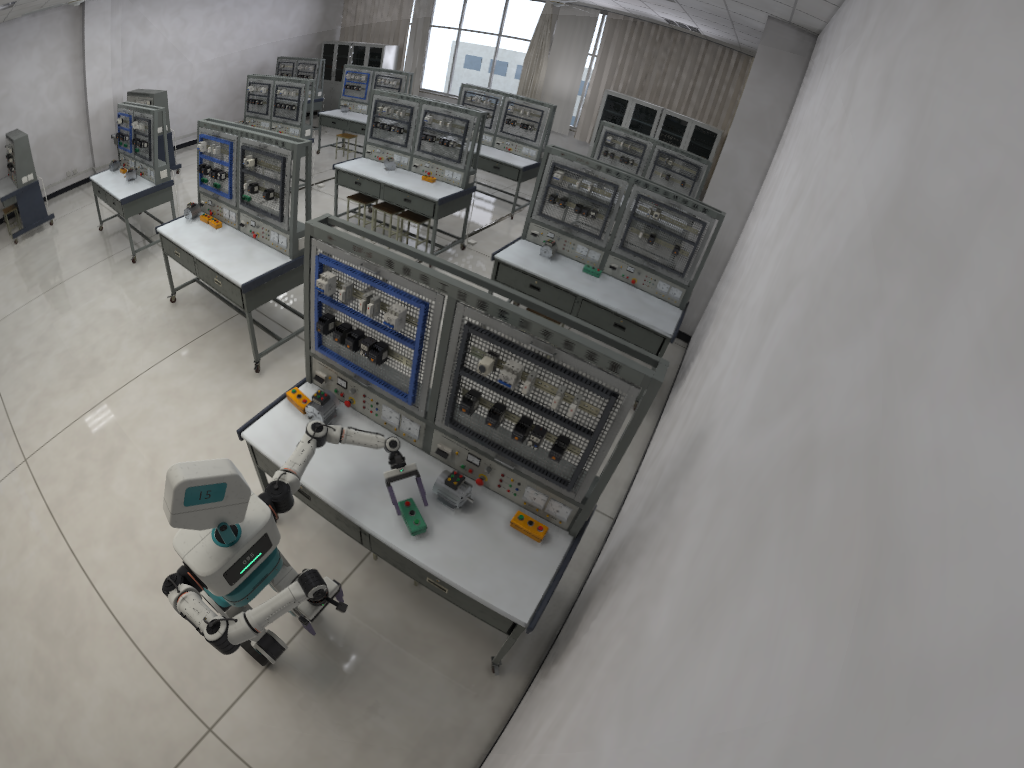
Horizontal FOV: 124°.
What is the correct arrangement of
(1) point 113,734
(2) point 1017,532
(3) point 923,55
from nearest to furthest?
(2) point 1017,532 < (3) point 923,55 < (1) point 113,734

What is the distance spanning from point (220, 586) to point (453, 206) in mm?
4315

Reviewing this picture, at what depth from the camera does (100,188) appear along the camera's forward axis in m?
3.814

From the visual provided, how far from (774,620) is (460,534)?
1.534m

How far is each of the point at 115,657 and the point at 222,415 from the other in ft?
5.997

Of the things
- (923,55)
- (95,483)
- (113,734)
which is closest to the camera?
(923,55)

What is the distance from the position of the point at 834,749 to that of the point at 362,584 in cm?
250.5

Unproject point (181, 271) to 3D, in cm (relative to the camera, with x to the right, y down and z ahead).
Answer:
(-351.1, -119.5, 406.1)

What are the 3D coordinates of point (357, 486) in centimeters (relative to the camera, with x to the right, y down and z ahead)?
(-65.2, 43.3, 188.8)

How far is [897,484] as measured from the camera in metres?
0.321

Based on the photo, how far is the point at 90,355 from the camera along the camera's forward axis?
296.0 cm

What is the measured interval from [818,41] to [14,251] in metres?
9.542

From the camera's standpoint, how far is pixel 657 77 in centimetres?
664.8

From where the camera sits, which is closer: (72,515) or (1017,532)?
(1017,532)

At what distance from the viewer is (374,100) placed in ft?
15.083

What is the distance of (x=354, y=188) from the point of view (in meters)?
4.802

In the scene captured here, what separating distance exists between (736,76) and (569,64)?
3.035 m

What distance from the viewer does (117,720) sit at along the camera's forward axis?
1.324 meters

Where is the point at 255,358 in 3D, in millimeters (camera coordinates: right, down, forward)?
(-1940, -193, 3206)

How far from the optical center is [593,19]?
656.0 centimetres

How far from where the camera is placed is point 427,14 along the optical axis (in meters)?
7.672

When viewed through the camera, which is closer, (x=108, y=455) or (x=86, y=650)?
(x=86, y=650)

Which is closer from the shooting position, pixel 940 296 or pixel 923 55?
pixel 940 296
